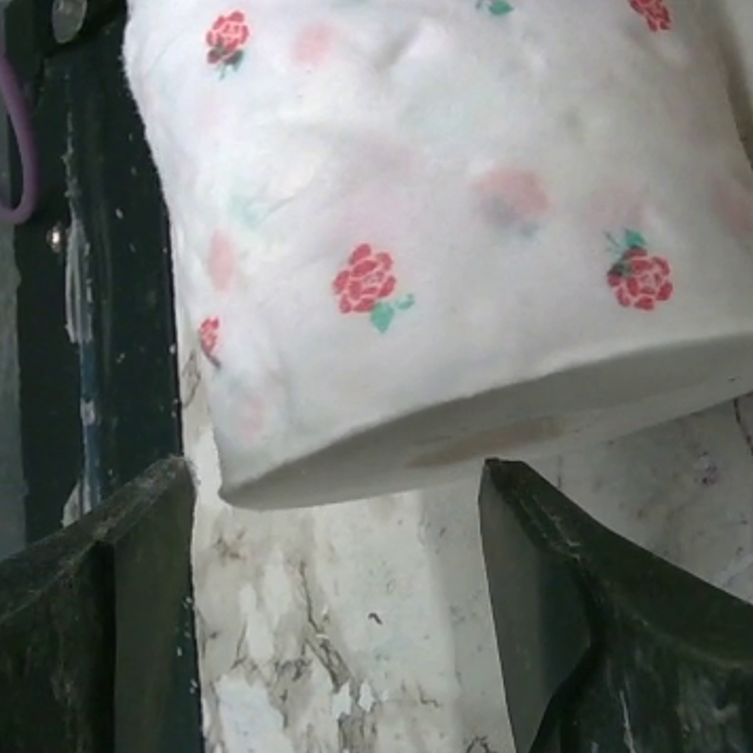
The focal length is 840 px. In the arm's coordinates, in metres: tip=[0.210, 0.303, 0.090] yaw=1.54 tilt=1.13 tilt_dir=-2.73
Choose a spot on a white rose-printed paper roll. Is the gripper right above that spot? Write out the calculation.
White rose-printed paper roll: pixel (476, 231)
Spot straight below the gripper: (336, 474)
Error right in the picture: about 0.040 m
Error up in the picture: about 0.035 m
Picture right, in the arm's axes = (cos(yaw), sin(yaw)) = (cos(1.54), sin(1.54)) = (0.031, 1.000)
Picture up, in the arm's axes = (-sin(yaw), cos(yaw)) = (-1.000, 0.031)
Move = error right * picture right + error up * picture up = 0.040 * (0.031, 1.000) + 0.035 * (-1.000, 0.031) = (-0.034, 0.041) m
Goal = tip + move = (0.210, 0.303) + (-0.034, 0.041) = (0.176, 0.344) m
Length of the move = sqrt((-0.034)^2 + 0.041^2) = 0.053 m
Lined up (within 0.02 m)? 0.053 >= 0.02, so no
